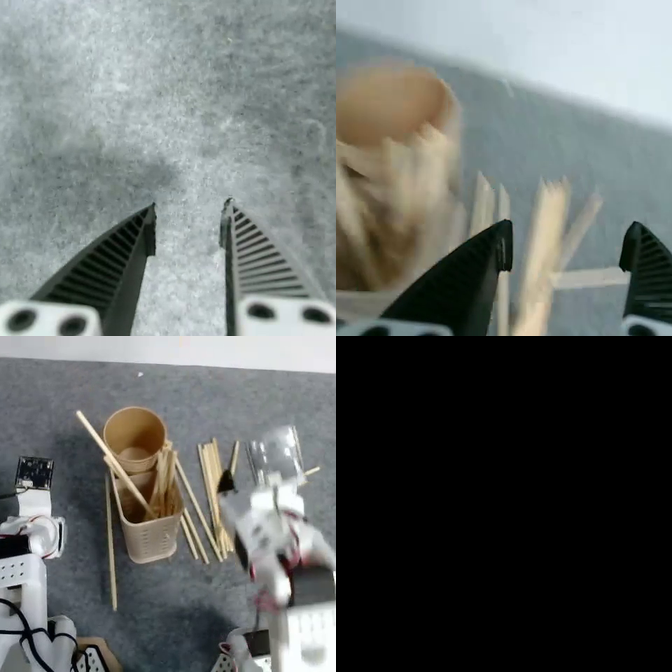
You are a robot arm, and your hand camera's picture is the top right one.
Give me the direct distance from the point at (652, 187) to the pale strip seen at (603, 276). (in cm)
14.5 centimeters.
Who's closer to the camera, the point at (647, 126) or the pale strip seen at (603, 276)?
The pale strip seen at (603, 276).
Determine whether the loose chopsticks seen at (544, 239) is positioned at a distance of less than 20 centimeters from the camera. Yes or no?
No.
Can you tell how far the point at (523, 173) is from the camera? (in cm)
39.3 centimeters.
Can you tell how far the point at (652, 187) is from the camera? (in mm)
392 millimeters.
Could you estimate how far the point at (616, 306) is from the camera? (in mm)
300 millimeters.
